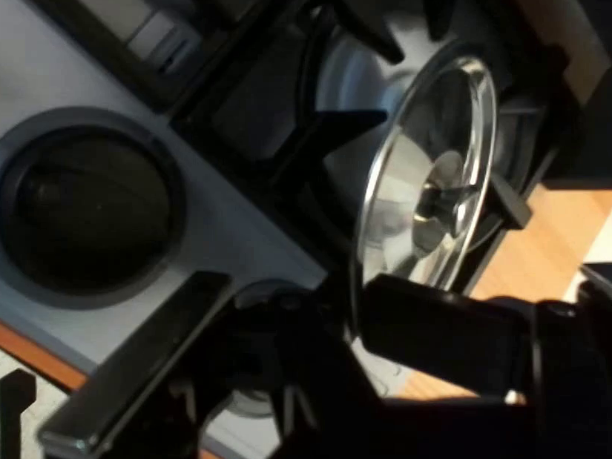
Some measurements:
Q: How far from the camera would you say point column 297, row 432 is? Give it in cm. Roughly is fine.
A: 9 cm
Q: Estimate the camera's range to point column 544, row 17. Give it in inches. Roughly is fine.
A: 10 in
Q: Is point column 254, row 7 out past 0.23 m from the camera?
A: No
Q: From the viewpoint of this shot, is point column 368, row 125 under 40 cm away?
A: Yes
